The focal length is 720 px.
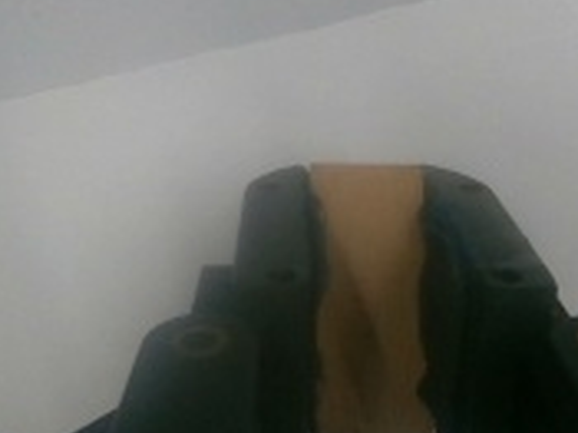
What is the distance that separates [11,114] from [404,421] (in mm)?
81

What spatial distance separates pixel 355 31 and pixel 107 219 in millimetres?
54

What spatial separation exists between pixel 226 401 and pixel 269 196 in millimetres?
40

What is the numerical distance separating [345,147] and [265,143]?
1.3 centimetres

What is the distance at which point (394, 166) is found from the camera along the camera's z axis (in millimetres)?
108

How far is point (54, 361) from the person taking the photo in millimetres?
111

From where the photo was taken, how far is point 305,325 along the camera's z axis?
3.11 inches

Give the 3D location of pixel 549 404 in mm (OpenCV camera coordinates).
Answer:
(26, 19, 71)

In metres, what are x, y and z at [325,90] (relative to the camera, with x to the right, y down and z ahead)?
(0.006, -0.022, 0.124)

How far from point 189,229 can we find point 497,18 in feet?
0.219

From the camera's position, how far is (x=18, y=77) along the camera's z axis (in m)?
0.124

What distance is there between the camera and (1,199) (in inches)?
4.65

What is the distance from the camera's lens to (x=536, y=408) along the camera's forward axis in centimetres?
7.5

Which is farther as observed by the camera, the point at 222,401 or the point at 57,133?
the point at 57,133

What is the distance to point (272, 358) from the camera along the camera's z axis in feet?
0.258

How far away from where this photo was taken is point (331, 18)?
0.128 m

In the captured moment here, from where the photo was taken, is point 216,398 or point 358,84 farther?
point 358,84

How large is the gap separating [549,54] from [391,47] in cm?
2.8

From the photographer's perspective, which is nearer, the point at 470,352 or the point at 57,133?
the point at 470,352

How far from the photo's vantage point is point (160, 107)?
0.123 m

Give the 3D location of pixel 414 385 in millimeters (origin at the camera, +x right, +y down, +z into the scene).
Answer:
(16, 22, 93)
